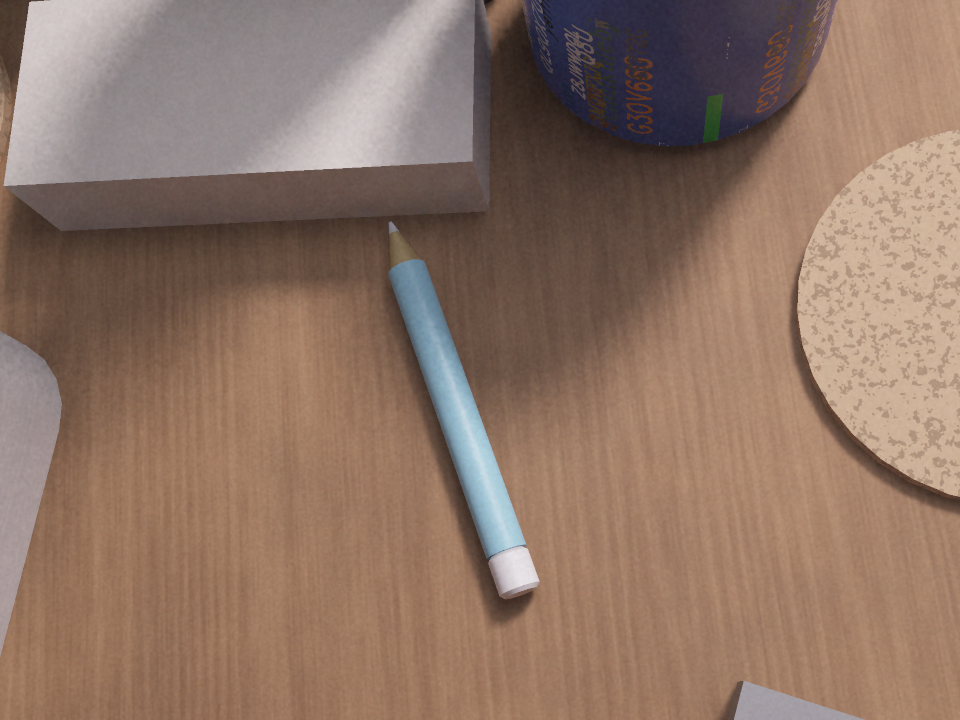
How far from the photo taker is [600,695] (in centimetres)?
26.2

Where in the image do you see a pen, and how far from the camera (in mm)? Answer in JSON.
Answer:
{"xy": [460, 422], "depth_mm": 275}

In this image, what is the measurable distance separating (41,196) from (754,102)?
0.596 ft

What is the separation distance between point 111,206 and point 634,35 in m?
0.144

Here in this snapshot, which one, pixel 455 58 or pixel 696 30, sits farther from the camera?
pixel 455 58

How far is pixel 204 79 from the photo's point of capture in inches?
11.37

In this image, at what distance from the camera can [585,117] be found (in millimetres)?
294

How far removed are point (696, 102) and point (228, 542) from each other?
0.157 meters

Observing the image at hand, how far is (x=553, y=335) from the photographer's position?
28.8cm

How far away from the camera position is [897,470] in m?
0.264

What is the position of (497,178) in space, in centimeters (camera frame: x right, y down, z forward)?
(0.5, -4.8, 30.2)

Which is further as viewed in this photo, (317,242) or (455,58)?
(317,242)

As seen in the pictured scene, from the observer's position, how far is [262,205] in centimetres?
29.8

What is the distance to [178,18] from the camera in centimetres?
29.5

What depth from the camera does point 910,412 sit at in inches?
10.48

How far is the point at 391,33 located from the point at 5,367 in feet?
0.411

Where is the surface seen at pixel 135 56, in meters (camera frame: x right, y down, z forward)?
(-0.089, -0.078, 0.294)

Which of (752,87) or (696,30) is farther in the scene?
(752,87)
